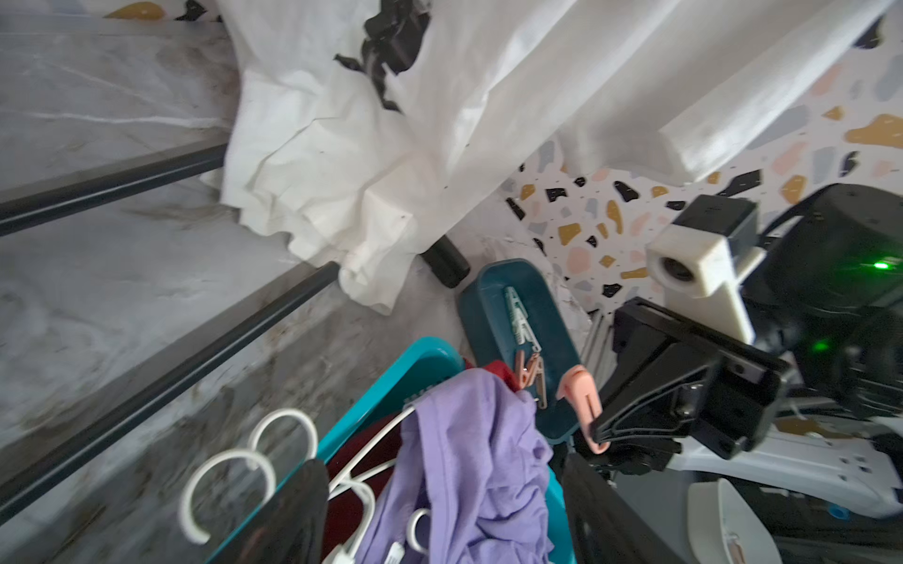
Question: Hey, can you tell me whether the gripper is to the left of the peach-pink clothespin at (590, 410)?
Answer: yes

Question: Right or left — which way should the gripper go to line up with the purple t-shirt at (471, 471)?
Answer: right

